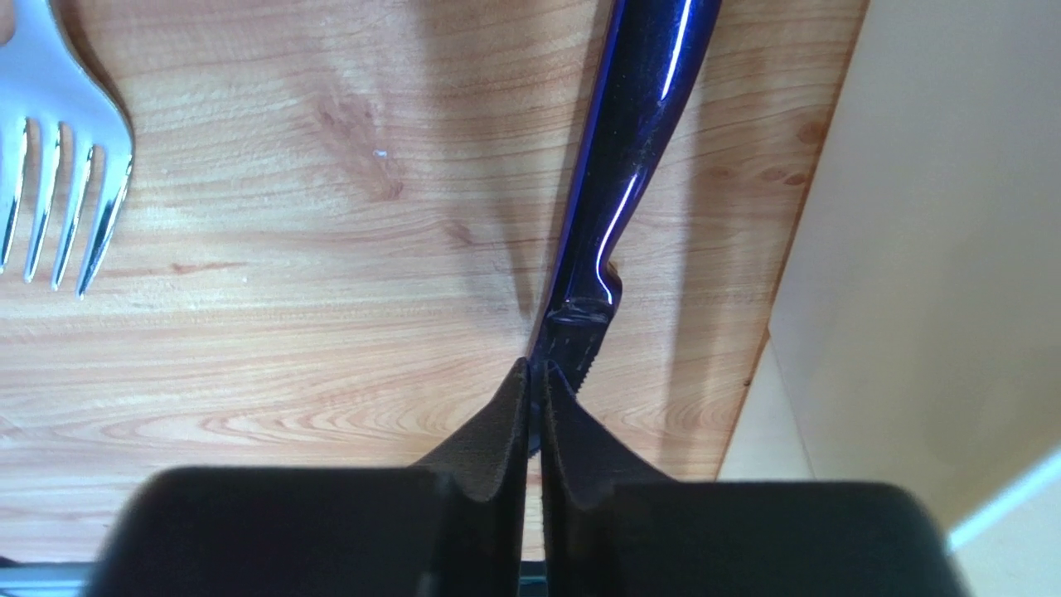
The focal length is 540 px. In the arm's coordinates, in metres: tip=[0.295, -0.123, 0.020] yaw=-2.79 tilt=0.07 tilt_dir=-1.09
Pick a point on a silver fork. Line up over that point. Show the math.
Silver fork: pixel (53, 94)
Spot straight below the gripper: (536, 335)
Gap right in the picture ≈ -0.093 m
Gap up in the picture ≈ 0.075 m
Picture right, in the arm's axes = (cos(yaw), sin(yaw)) = (cos(-2.79), sin(-2.79)) = (-0.939, -0.344)
Picture up, in the arm's axes = (-sin(yaw), cos(yaw)) = (0.344, -0.939)
Move = gap right * picture right + gap up * picture up = -0.093 * (-0.939, -0.344) + 0.075 * (0.344, -0.939) = (0.113, -0.038) m
New position = tip + move = (0.295, -0.123) + (0.113, -0.038) = (0.408, -0.161) m
Distance to move = sqrt(0.113^2 + (-0.038)^2) = 0.119 m
Lined up before moving (within 0.02 m)? 0.119 >= 0.02, so no
